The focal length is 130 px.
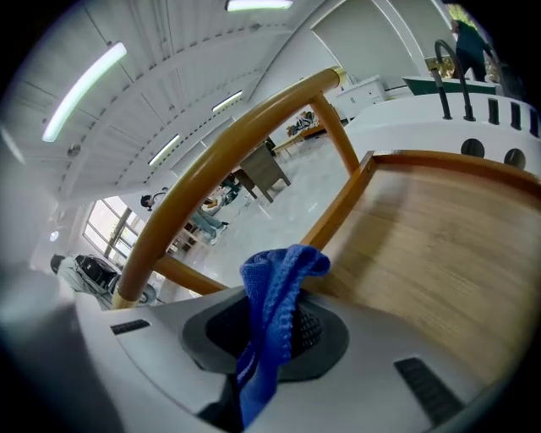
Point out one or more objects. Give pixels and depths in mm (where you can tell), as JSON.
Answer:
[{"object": "curved top rail", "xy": [228, 152], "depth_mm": 89}, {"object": "blue cloth", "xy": [275, 287], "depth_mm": 75}, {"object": "wooden chair seat", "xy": [439, 245]}]

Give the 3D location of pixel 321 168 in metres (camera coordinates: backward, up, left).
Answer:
(-1.756, 0.825, -0.819)

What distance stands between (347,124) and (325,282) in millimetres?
1018

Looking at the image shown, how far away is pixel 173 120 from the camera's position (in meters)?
2.385

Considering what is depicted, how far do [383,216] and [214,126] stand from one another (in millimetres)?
5641

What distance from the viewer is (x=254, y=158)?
1.640 metres

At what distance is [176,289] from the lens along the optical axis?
7.894ft

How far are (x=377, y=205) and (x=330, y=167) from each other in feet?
6.124

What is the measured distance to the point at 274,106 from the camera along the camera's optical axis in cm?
9.0

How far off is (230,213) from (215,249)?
1145 millimetres

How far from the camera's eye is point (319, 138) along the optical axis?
292.0 cm

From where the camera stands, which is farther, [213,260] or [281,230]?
[213,260]

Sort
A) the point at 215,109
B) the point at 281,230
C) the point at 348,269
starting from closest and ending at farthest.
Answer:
1. the point at 348,269
2. the point at 281,230
3. the point at 215,109

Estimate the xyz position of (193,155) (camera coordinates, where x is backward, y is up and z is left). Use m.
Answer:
(-4.231, 2.657, 2.861)

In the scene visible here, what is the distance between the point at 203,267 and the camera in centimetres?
216.4

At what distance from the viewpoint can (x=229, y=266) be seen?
161.2 centimetres

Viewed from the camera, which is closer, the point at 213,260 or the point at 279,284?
the point at 279,284

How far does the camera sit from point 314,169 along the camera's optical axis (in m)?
1.901
